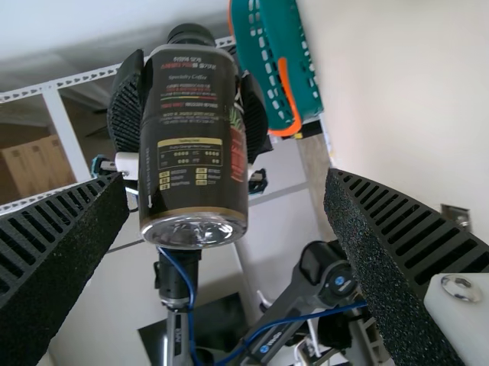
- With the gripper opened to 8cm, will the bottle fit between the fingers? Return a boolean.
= True
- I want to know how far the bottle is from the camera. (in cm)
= 15.9
